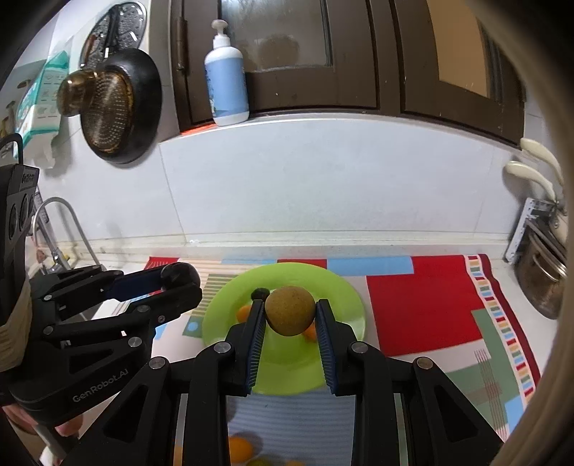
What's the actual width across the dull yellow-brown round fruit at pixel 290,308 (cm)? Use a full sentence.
The real width of the dull yellow-brown round fruit at pixel 290,308 is roughly 2.5 cm.
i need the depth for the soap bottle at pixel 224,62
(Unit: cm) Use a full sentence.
In this image, the depth of the soap bottle at pixel 224,62 is roughly 22.4 cm.
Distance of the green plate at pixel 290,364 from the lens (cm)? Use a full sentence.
The distance from the camera to the green plate at pixel 290,364 comes out to 23.6 cm.
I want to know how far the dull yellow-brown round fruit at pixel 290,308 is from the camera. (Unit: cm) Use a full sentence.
Relative to the camera, the dull yellow-brown round fruit at pixel 290,308 sits at a depth of 10.5 cm.
